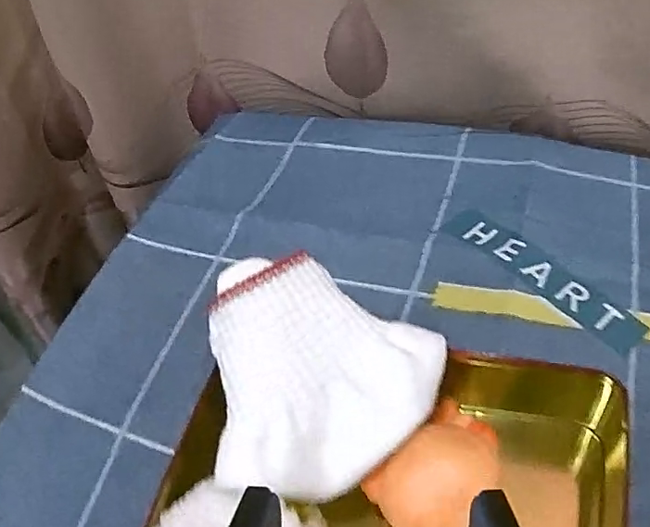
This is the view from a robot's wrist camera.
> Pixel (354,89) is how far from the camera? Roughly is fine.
That's 43 cm.
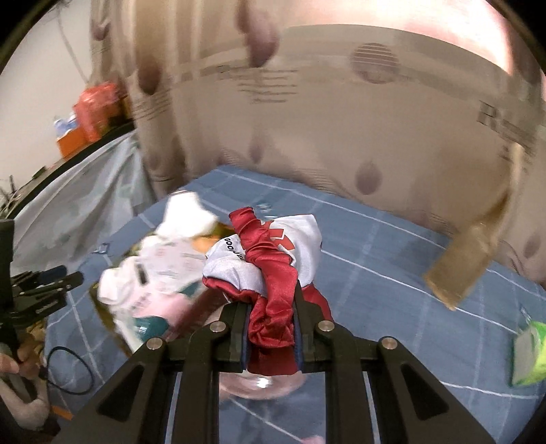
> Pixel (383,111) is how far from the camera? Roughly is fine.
That's 28 cm.
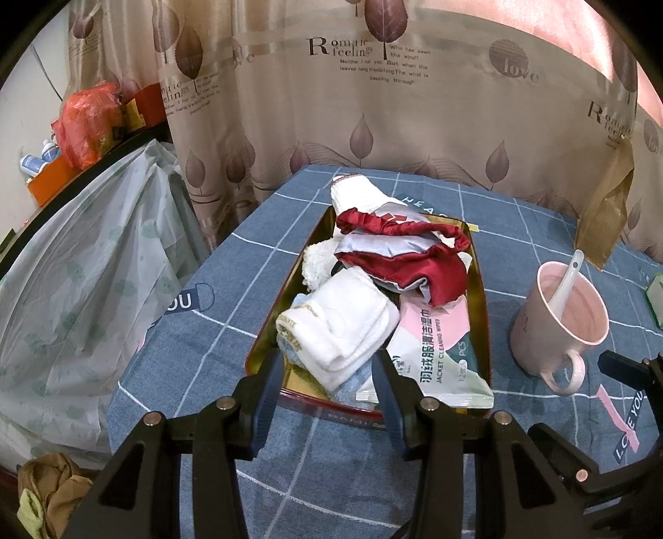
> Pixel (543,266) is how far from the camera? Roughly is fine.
That's 17 cm.
